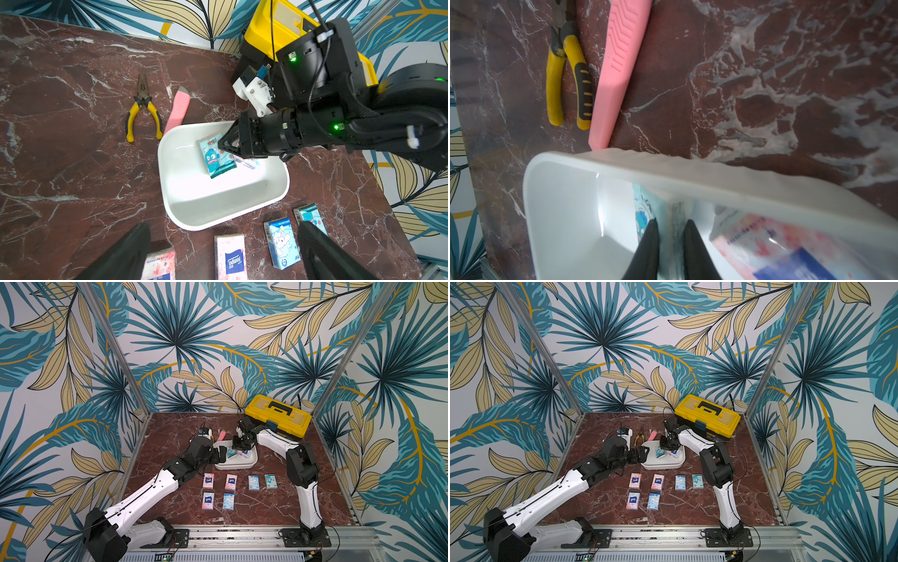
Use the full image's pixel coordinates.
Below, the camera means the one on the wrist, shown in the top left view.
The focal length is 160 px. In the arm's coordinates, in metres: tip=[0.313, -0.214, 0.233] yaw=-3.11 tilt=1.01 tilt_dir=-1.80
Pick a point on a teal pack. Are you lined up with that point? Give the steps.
Teal pack: at (217, 159)
Spot straight below the gripper: (182, 228)
Offset right in the image ≈ 0.060 m
Offset up in the image ≈ 0.113 m
Image right, in the arm's axes = (cos(yaw), sin(yaw)) = (cos(-3.11), sin(-3.11)) = (-1.000, -0.032)
Image up, in the arm's axes = (-sin(yaw), cos(yaw)) = (0.032, -1.000)
Move = offset right × image right + offset up × image up = 0.060 × (-1.000, -0.032) + 0.113 × (0.032, -1.000) = (-0.056, -0.115) m
Target = tip + move = (0.313, -0.214) + (-0.056, -0.115) = (0.257, -0.329) m
Length of the move = √((-0.056)² + (-0.115)²) = 0.128 m
Lined up (within 0.02 m)? 0.128 ≥ 0.02, so no
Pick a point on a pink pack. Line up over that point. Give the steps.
Pink pack: at (249, 165)
Spot straight below the gripper: (182, 228)
Offset right in the image ≈ 0.144 m
Offset up in the image ≈ 0.116 m
Image right, in the arm's axes = (cos(yaw), sin(yaw)) = (cos(-3.11), sin(-3.11)) = (-1.000, -0.032)
Image up, in the arm's axes = (-sin(yaw), cos(yaw)) = (0.032, -1.000)
Move = offset right × image right + offset up × image up = 0.144 × (-1.000, -0.032) + 0.116 × (0.032, -1.000) = (-0.140, -0.121) m
Target = tip + move = (0.313, -0.214) + (-0.140, -0.121) = (0.173, -0.335) m
Length of the move = √((-0.140)² + (-0.121)²) = 0.185 m
Lined up before the move (within 0.02 m)? 0.185 ≥ 0.02, so no
